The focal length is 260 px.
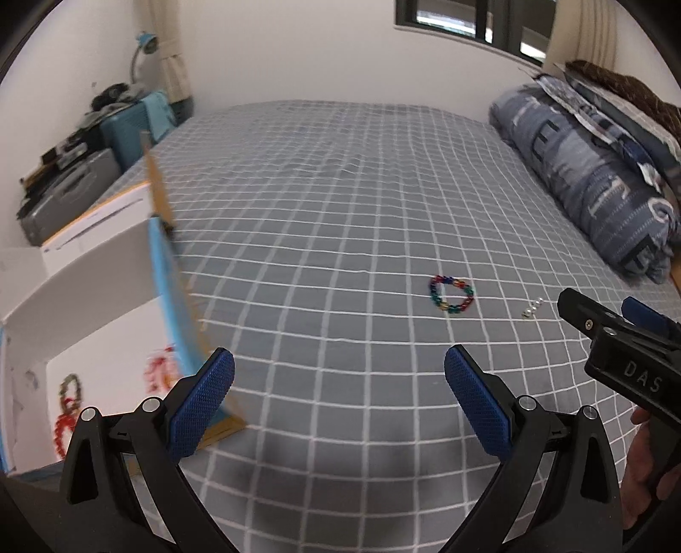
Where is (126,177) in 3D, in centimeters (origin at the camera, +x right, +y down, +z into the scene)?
(-73.7, -35.6, 63.5)

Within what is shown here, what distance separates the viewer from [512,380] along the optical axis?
0.796 ft

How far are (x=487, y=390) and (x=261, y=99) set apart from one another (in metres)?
1.29

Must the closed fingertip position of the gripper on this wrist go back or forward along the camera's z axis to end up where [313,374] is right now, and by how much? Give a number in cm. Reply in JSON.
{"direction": "forward", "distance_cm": 12.7}

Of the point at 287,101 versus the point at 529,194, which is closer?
the point at 529,194

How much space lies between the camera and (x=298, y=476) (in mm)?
185

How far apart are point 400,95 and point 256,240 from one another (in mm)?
948

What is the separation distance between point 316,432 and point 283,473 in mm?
53

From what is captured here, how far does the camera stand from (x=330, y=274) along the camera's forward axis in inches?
13.93

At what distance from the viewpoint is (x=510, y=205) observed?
0.53 metres

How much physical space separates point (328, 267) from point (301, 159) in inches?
16.69

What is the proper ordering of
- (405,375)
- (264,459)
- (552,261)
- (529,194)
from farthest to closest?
(529,194)
(552,261)
(405,375)
(264,459)

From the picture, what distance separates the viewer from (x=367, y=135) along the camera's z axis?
76.6cm

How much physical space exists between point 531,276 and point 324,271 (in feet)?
1.14

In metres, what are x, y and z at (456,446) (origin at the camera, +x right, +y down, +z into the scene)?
(0.117, 0.164, 0.201)

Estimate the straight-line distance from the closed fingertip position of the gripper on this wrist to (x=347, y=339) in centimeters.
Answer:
15.8

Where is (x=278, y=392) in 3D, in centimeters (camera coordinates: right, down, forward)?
(-6.1, 11.4, 24.3)

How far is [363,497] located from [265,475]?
0.298 feet

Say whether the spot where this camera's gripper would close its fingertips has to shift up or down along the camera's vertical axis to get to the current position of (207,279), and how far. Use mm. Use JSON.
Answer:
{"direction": "up", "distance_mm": 35}

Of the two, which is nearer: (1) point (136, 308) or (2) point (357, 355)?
(2) point (357, 355)

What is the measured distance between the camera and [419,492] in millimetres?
171

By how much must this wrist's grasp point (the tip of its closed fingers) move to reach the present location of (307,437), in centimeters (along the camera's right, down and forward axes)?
(-2.9, 11.4, 8.3)

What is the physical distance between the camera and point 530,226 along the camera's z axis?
1.540 ft

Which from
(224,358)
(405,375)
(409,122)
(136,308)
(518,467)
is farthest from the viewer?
(409,122)

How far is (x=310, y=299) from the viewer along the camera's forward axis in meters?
0.32

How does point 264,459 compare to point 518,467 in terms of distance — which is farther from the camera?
point 264,459

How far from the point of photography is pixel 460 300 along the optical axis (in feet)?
1.06
